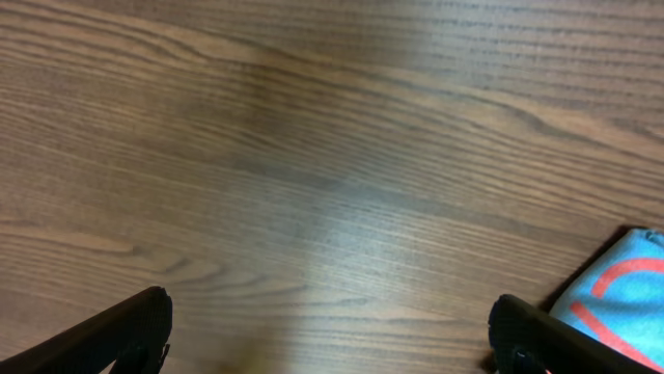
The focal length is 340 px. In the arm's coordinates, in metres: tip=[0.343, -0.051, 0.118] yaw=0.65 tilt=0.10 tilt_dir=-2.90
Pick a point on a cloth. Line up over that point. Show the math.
Cloth: at (609, 305)
Going straight down, the gripper lands at: (351, 160)
Offset right in the picture ≈ 0.164 m
Offset up in the picture ≈ -0.080 m
Picture right, in the arm's axes = (cos(yaw), sin(yaw)) = (cos(0.65), sin(0.65)) = (0.796, 0.605)
Picture up, in the arm's axes = (-sin(yaw), cos(yaw)) = (-0.605, 0.796)
Move = offset right * picture right + offset up * picture up = 0.164 * (0.796, 0.605) + (-0.080) * (-0.605, 0.796) = (0.179, 0.036) m
New position = tip + move = (0.343, -0.051) + (0.179, 0.036) = (0.522, -0.015) m
Distance to move = sqrt(0.179^2 + 0.036^2) = 0.183 m
Lined up already (within 0.02 m)? 0.183 >= 0.02, so no
